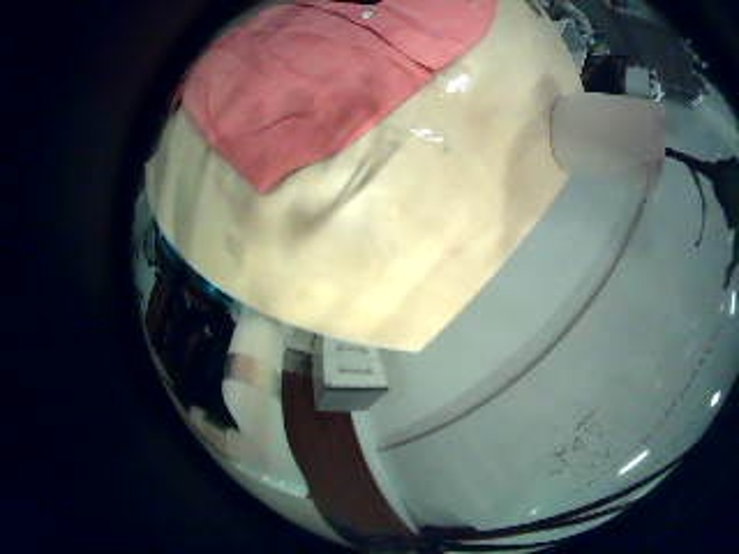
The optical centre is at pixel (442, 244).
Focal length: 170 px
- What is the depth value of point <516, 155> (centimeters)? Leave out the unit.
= 25.1
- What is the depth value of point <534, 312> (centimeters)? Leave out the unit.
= 64.7
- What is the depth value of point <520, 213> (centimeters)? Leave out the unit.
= 31.8
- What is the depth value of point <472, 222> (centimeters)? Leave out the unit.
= 27.4
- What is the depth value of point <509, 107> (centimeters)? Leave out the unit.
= 20.5
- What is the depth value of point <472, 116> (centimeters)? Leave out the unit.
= 19.3
